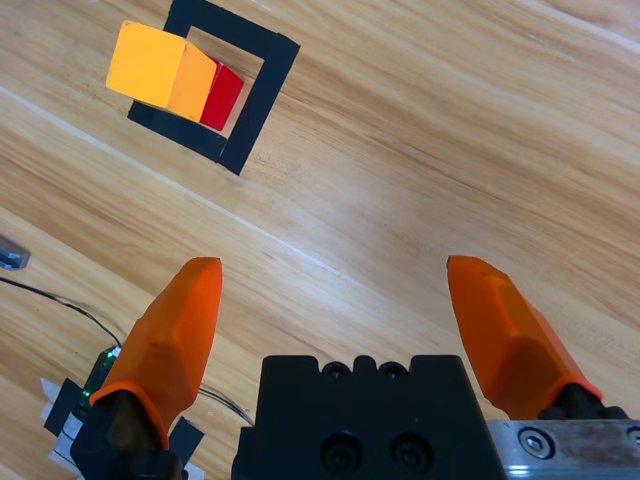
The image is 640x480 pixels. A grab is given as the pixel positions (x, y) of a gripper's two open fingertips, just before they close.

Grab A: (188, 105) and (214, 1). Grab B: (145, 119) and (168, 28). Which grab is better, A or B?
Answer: B

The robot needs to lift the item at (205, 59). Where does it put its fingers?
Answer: [[156, 139], [183, 15]]

